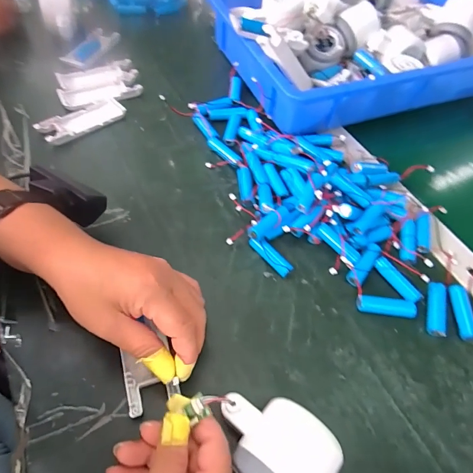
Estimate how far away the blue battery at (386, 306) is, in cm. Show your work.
Endpoints: (356, 303), (417, 310)
Actual size ≈ 5.8 cm
Apparent size = √((417 - 356)² + (310 - 303)²) = 61 px
Focal length ≈ 350 px
Depth = focal length · actual size / apparent size = 350 · 5.8 / 61 = 33.3 cm
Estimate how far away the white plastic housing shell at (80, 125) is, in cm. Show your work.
Endpoints: (43, 136), (124, 107)
Actual size ≈ 11.1 cm
Apparent size = √((124 - 43)² + (136 - 107)²) = 86 px
Depth = focal length · actual size / apparent size = 350 · 11.1 / 86 = 45.2 cm
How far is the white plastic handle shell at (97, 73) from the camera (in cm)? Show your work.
Endpoints: (59, 86), (137, 70)
Actual size ≈ 11.4 cm
Apparent size = √((137 - 59)² + (86 - 70)²) = 80 px
Depth = focal length · actual size / apparent size = 350 · 11.4 / 80 = 49.9 cm
